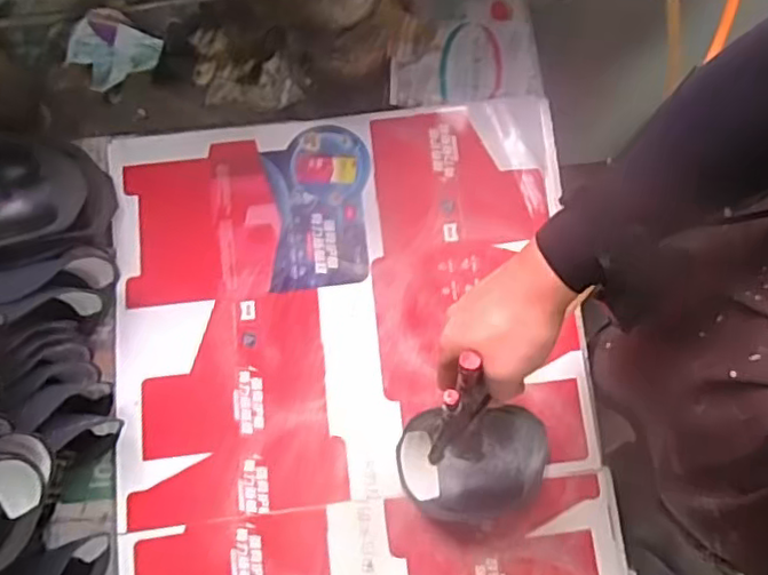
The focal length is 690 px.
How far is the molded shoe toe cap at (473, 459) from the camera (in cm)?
65.6
